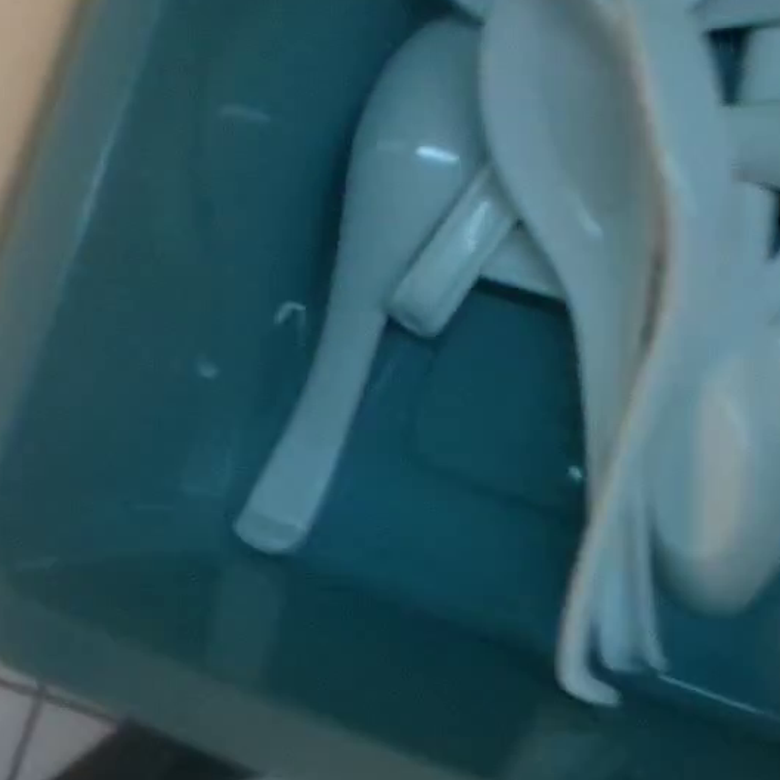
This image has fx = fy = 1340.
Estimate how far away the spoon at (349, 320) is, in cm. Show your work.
Real size ~ 13.3 cm
Edge pixels: (258, 549), (468, 25)
Size in the image = sqrt((468 - 258)**2 + (549 - 25)**2) = 565 px
Distance = focal length * real size / size in the image = 1340 * 13.3 / 565 = 31.5 cm
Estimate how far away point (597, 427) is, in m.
0.301
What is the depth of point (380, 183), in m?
0.311
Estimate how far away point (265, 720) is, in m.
0.248
